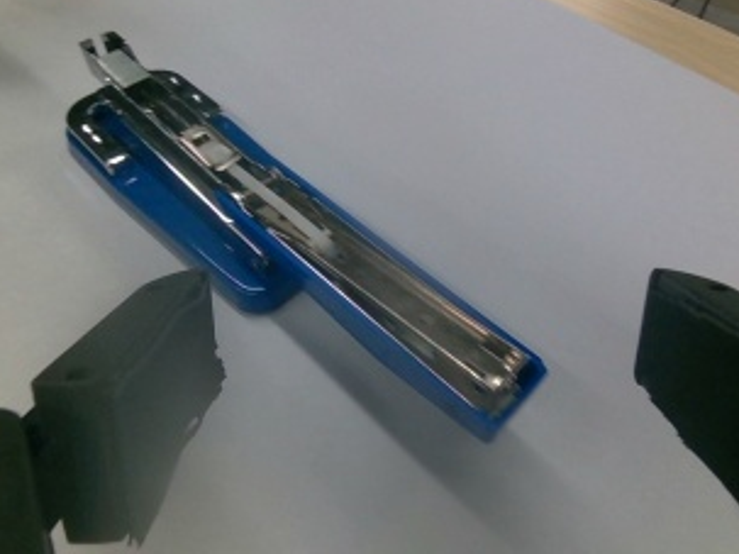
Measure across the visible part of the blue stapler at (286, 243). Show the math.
Actual size ≈ 4.7 cm
Endpoints: (237, 306), (323, 197)
Size in pixels = √((323 − 237)² + (306 − 197)²) = 139 px
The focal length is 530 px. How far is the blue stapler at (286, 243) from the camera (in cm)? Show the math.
Distance from the camera = focal length × actual size / size in pixels = 530 × 4.7 / 139 = 17.9 cm
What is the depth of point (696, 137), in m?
0.249
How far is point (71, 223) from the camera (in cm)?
20.5
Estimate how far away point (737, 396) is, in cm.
7.4
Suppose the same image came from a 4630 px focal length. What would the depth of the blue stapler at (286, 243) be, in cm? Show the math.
Distance from the camera = focal length × actual size / size in pixels = 4630 × 4.7 / 139 = 156.6 cm
